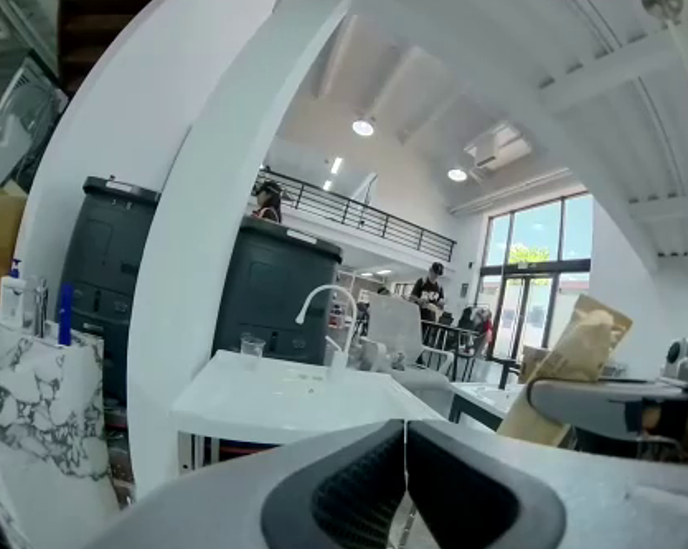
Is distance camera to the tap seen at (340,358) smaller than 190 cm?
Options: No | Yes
Yes

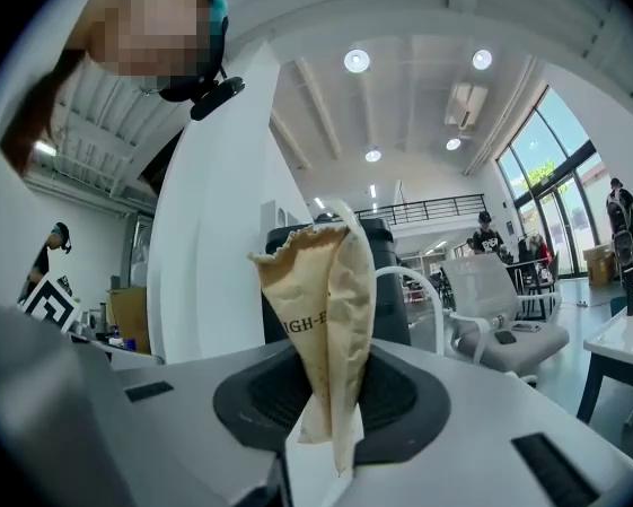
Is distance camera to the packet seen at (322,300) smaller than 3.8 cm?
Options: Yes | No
No

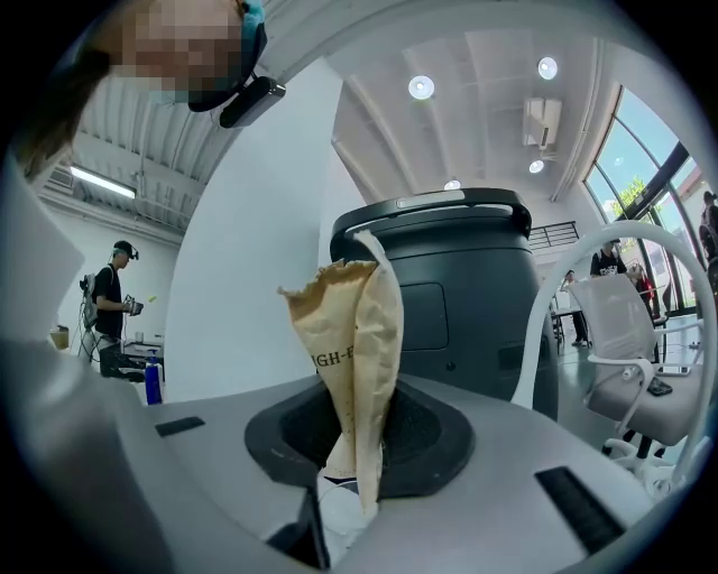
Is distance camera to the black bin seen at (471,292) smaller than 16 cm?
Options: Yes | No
No

